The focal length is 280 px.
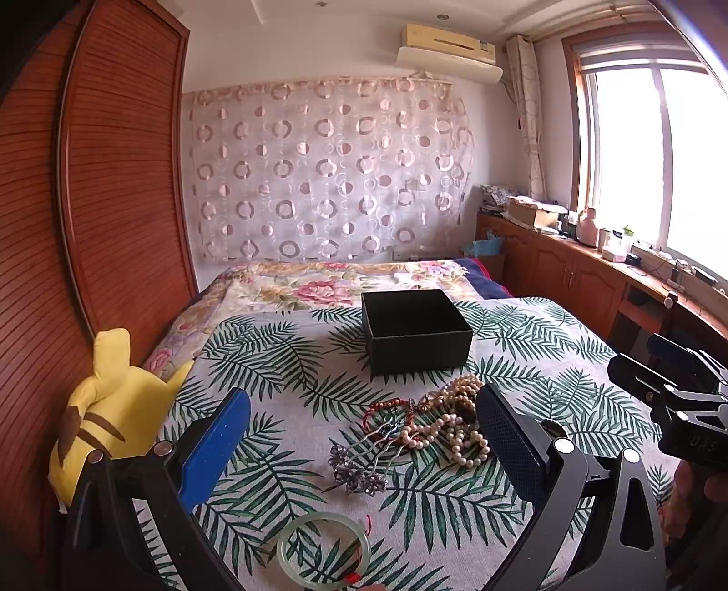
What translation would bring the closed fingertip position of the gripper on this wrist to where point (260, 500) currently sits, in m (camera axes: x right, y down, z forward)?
(-0.089, 0.131, 0.060)

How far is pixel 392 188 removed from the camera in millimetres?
2052

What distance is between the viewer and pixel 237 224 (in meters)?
2.00

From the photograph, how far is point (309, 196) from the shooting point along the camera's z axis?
6.567ft

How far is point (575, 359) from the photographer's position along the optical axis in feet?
1.13

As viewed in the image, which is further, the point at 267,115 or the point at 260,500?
the point at 267,115

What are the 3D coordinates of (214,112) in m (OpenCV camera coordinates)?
(-1.161, -1.539, 1.539)

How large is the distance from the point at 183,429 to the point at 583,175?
7.857 ft

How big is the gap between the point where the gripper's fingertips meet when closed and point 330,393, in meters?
0.20

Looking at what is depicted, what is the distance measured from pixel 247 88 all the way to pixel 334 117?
752 mm

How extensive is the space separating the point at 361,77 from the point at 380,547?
96.14 inches

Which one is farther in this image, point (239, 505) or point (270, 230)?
point (270, 230)

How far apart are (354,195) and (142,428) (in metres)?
2.04

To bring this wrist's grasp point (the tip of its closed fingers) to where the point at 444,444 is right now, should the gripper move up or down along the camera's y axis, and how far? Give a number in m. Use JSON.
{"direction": "down", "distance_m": 0.099}

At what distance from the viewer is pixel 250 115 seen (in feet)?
5.31

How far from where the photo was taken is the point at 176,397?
289 mm

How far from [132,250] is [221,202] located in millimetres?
1368

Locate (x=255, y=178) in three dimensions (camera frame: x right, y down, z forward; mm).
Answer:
(-826, -1002, 1866)

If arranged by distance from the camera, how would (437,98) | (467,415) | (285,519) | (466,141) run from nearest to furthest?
(285,519), (467,415), (437,98), (466,141)

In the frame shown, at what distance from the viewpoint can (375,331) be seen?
1.418ft

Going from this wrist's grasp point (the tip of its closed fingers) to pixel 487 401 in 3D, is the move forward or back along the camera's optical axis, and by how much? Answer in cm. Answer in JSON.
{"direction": "back", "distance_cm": 3.3}

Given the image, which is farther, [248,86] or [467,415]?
[248,86]

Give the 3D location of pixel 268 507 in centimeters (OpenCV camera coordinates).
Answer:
(-8.1, 16.9, 18.5)

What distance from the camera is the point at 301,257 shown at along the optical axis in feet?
7.26

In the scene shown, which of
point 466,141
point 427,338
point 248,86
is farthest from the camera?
point 466,141

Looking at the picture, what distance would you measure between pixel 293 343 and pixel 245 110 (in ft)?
6.95

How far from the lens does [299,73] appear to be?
1.53 m
